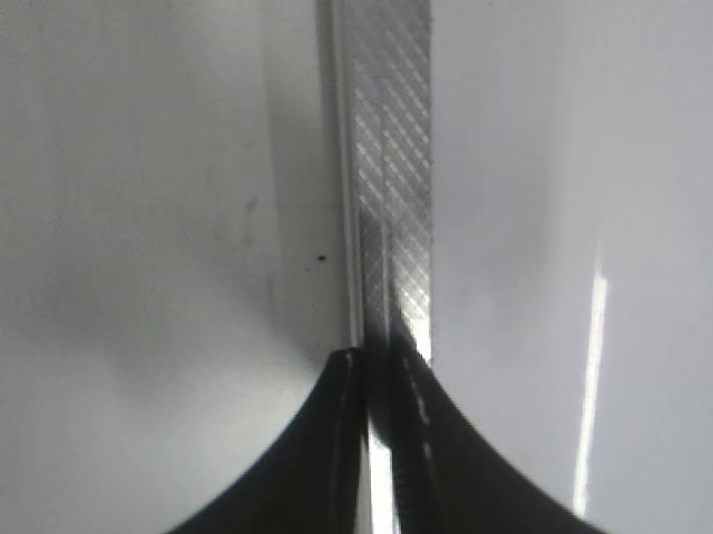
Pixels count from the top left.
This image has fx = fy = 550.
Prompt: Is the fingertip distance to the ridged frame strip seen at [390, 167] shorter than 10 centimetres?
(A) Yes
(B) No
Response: (A) Yes

